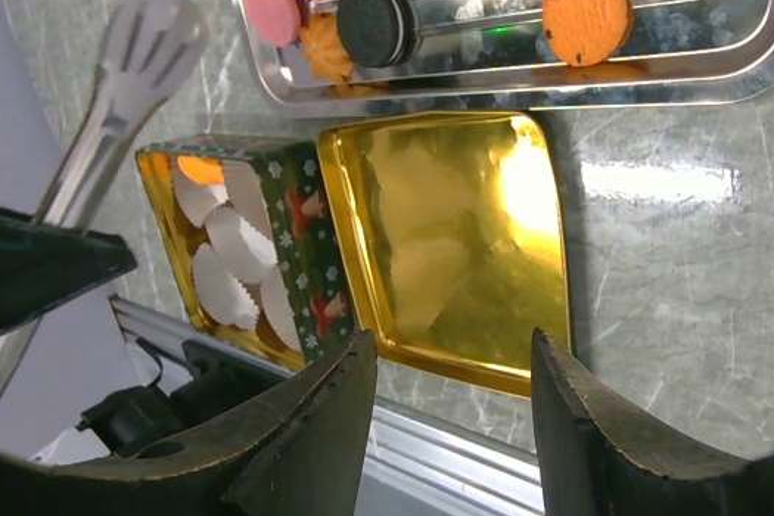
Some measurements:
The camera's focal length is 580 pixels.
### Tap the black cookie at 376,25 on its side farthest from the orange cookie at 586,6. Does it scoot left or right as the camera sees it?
right

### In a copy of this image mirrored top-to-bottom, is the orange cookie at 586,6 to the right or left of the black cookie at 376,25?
right

